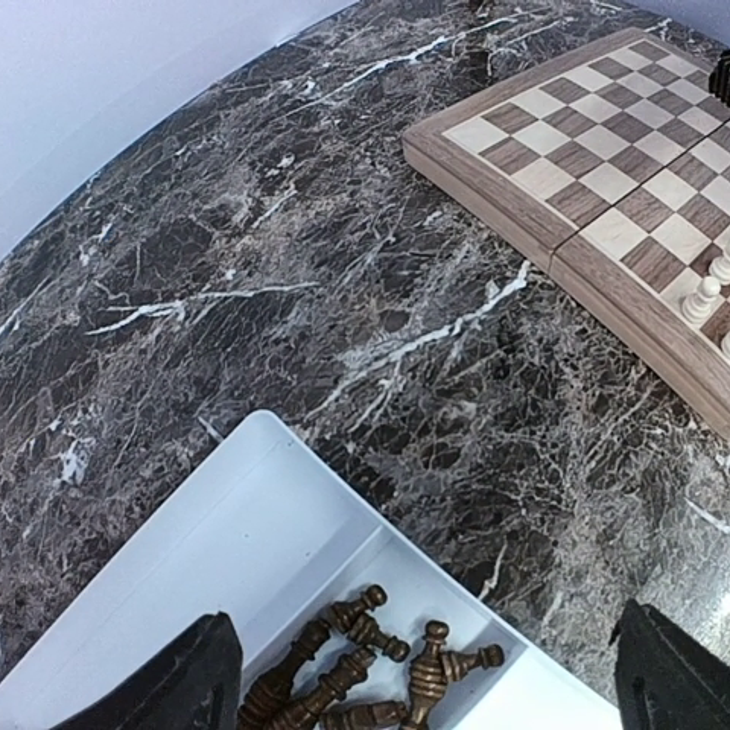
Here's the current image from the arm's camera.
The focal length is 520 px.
How far left or right of the fingertips is the board at pixel (603, 160)?
A: 11.9 centimetres left
B: 11.9 centimetres right
Answer: B: 11.9 centimetres right
The pawn at pixel (697, 304): left or right of the hand?
A: left
B: right
Answer: B: right
Does the white tray at pixel (262, 539) lie on the left-hand or right-hand side of the gripper?
A: right
B: left
Answer: B: left
Depth to the white tray at pixel (262, 539), please.
A: 9.9 centimetres
B: 6.3 centimetres
C: 24.3 centimetres
D: 15.5 centimetres
Answer: C: 24.3 centimetres
In the end effector frame, what up/down move lines me up with the board at pixel (603, 160)?
A: 8.5 centimetres down
B: 8.5 centimetres up
Answer: B: 8.5 centimetres up
Looking through the gripper camera, what's the vertical distance between the gripper's aim line and the pawn at pixel (697, 304) (centimetres)?
Answer: 1.6 centimetres up
If the hand keeps moving straight where it points, how far until the fingertips are level with the board at pixel (603, 160)?
A: 13.4 centimetres
B: 27.7 centimetres
C: 6.5 centimetres
D: 3.2 centimetres
Answer: B: 27.7 centimetres
